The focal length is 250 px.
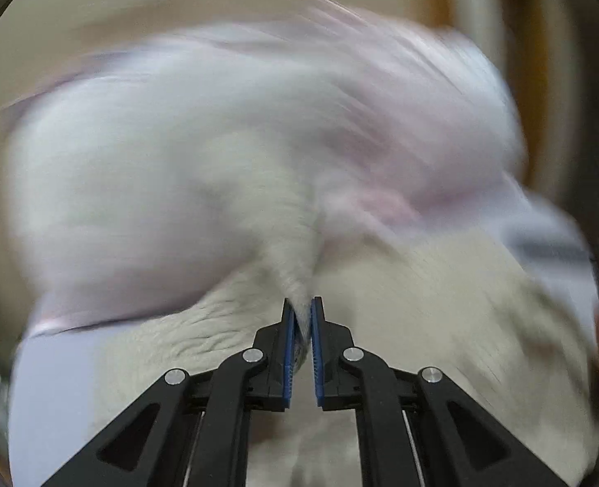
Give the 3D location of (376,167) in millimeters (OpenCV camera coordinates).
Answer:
(111, -110, 344)

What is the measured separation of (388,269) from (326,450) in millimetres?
220

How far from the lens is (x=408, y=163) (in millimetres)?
348

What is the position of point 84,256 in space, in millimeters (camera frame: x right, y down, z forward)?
(-236, 13, 204)

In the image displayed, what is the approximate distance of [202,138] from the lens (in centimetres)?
22.8

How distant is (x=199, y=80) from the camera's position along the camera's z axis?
21.1 cm

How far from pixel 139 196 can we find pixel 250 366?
0.220 meters

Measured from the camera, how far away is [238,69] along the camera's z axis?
0.224 meters

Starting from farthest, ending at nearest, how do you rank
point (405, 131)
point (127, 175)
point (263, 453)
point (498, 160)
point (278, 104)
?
1. point (498, 160)
2. point (405, 131)
3. point (278, 104)
4. point (127, 175)
5. point (263, 453)

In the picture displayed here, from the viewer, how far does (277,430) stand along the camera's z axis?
6.42 inches

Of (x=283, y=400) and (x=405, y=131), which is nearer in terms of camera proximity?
(x=283, y=400)

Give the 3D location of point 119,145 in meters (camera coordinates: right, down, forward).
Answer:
(-0.182, -0.099, 0.195)

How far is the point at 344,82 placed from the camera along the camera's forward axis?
27.8cm

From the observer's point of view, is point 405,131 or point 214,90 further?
point 405,131

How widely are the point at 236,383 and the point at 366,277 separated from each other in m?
0.250

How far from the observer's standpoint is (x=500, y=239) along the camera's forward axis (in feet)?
1.110

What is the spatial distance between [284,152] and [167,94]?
14.7 centimetres

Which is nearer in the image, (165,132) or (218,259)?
(165,132)

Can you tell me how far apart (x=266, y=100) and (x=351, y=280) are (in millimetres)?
226

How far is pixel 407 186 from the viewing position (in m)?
0.367

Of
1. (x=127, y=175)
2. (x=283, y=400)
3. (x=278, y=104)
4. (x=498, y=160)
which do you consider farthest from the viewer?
(x=498, y=160)

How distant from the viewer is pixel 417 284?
11.00 inches

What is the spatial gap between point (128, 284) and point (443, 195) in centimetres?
49.4
